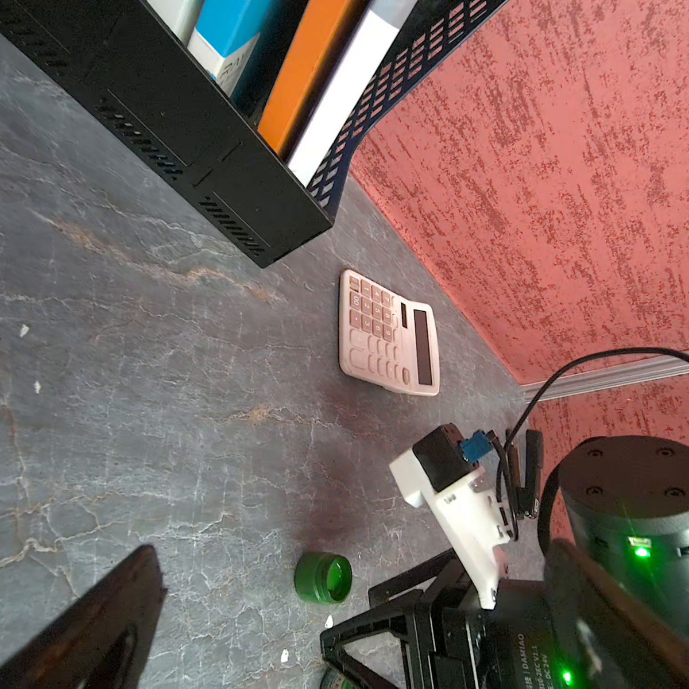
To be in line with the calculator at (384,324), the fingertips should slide 1.5 inches right.
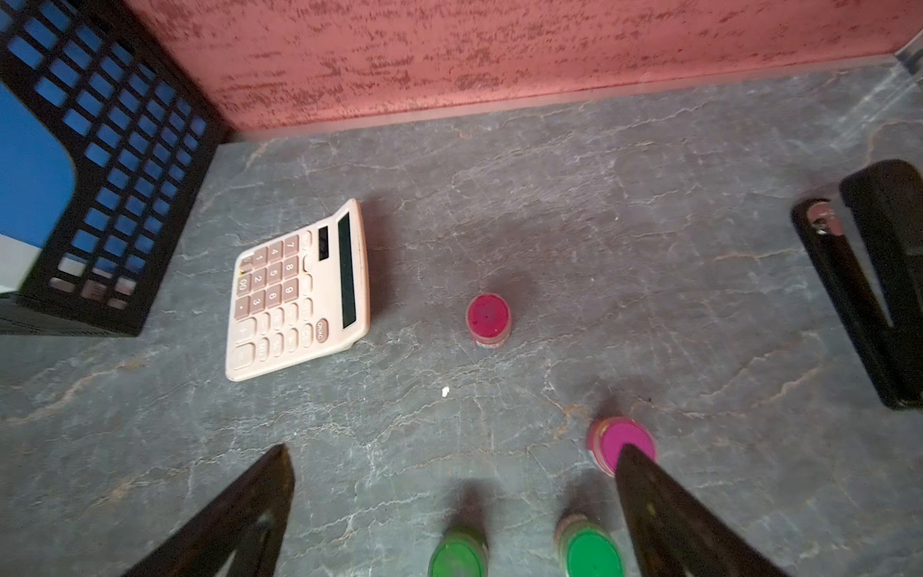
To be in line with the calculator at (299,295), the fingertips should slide 5.4 inches left.
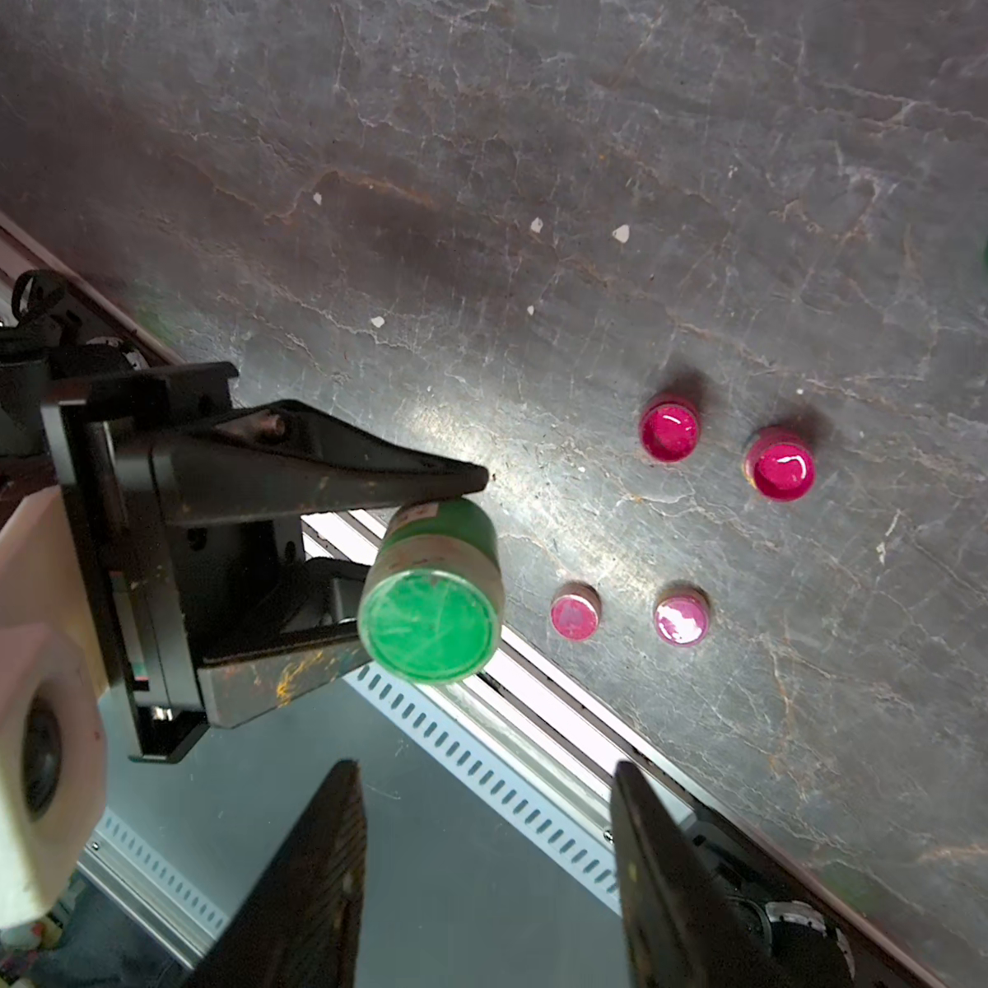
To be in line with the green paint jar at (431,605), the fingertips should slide 0.6 inches left.
